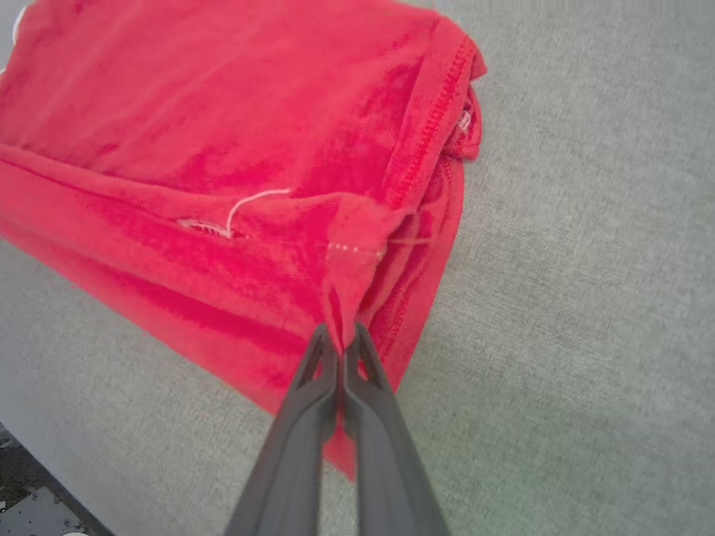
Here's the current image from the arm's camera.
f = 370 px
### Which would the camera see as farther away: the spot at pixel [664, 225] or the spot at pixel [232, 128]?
The spot at pixel [232, 128].

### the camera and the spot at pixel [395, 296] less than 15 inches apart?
Yes.

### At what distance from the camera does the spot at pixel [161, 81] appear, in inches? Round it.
9 inches.

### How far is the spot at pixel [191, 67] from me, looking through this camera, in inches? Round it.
9 inches.

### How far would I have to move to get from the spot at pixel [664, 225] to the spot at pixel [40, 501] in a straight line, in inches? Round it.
23 inches.

